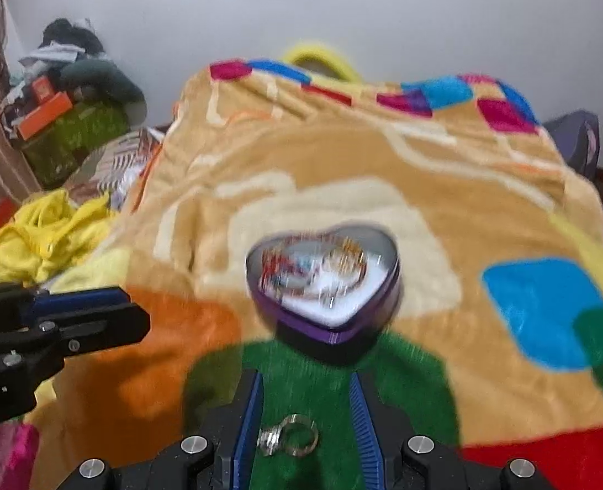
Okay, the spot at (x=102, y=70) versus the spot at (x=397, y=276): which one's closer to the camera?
spot at (x=397, y=276)
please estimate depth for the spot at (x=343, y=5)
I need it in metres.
1.100
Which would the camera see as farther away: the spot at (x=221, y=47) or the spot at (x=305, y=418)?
spot at (x=221, y=47)
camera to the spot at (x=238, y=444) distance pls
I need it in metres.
0.074
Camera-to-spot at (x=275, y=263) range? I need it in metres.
0.224
